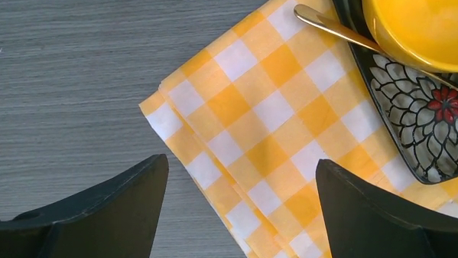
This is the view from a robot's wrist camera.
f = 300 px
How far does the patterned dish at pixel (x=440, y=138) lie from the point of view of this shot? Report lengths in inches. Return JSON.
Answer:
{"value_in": 9.0}
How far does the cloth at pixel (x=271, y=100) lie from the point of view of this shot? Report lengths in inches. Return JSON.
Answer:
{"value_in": 9.3}
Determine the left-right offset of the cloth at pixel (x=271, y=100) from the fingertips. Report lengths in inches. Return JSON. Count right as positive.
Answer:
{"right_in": 0.9}
